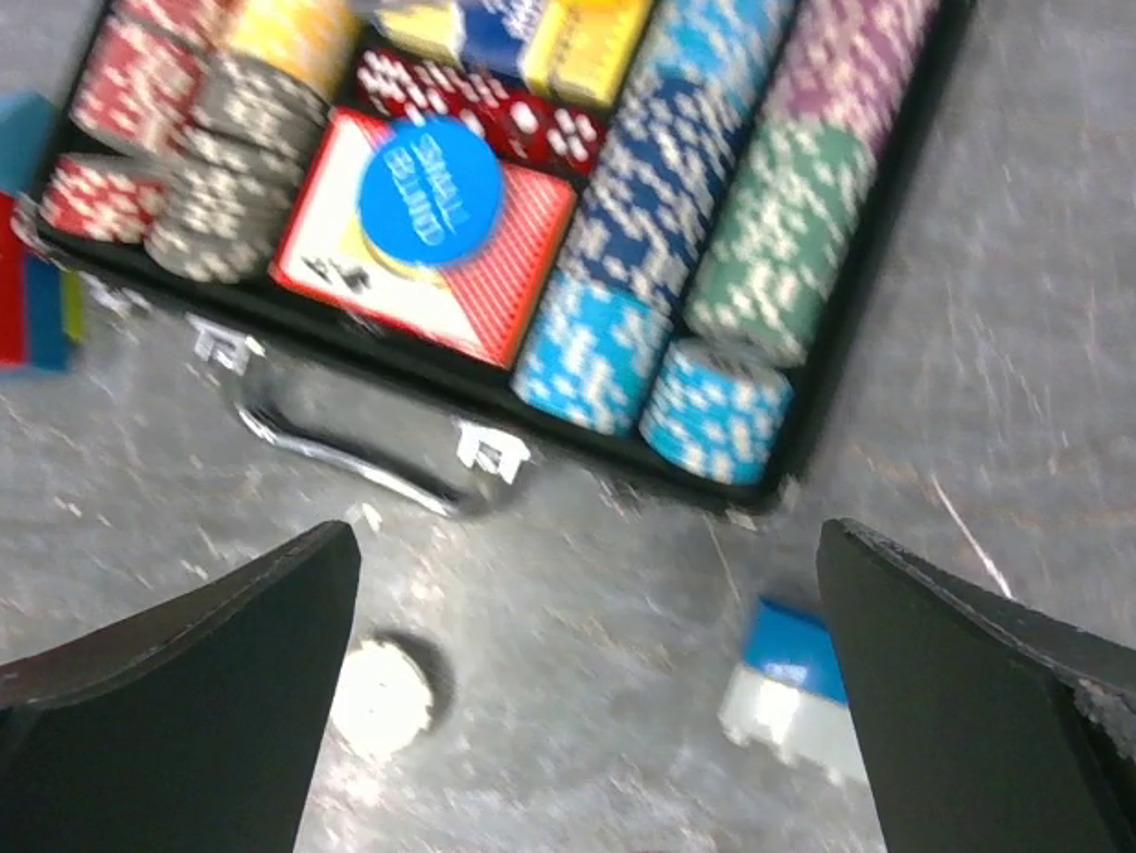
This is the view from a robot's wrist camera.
Operator: The red-edged chip near (102,203) width (centimeters)?
Robot: Maybe 3.9 cm.
